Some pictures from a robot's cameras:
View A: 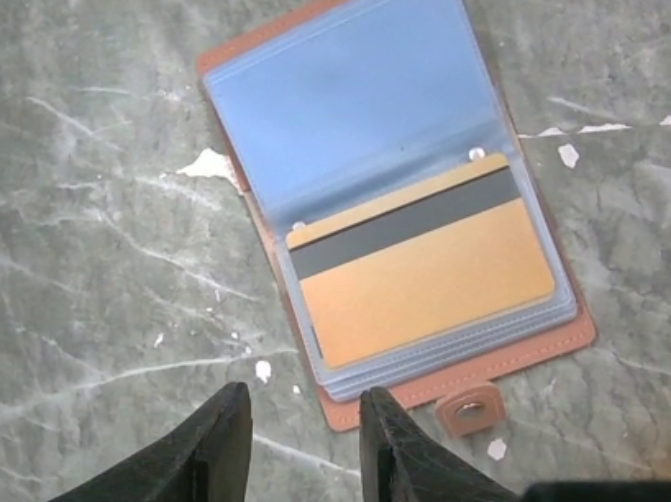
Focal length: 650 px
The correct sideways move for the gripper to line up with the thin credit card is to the right.
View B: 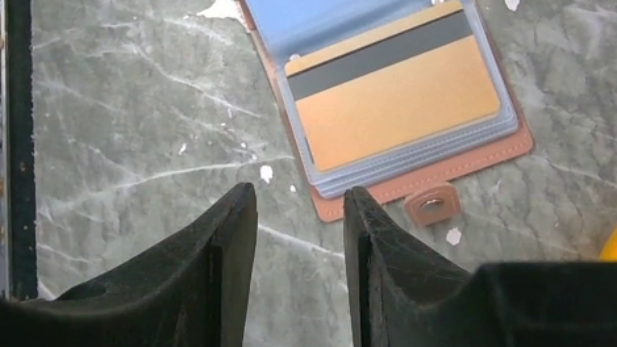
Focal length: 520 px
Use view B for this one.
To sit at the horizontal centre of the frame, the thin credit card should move left.
